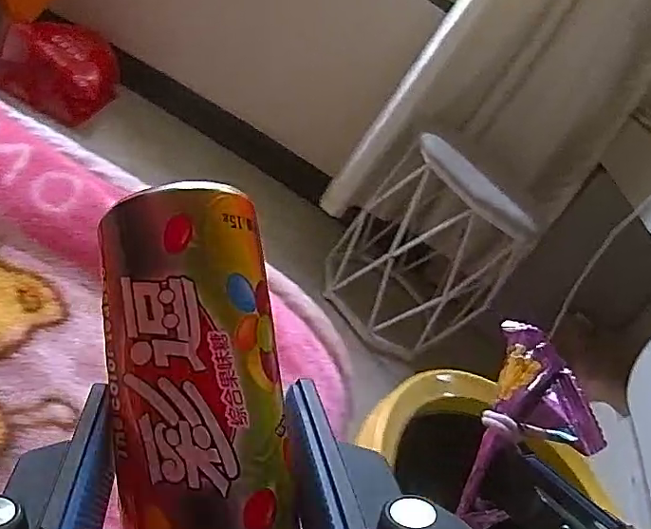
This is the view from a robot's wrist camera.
Input: What is the distance between the camera and the point at (293, 521) (cm)?
Output: 9.9 cm
Input: What is the distance between the camera and the point at (56, 436) (cm)?
Output: 21.9 cm
Input: What is the distance between the camera and the point at (422, 7) (cm)?
Output: 129.1 cm
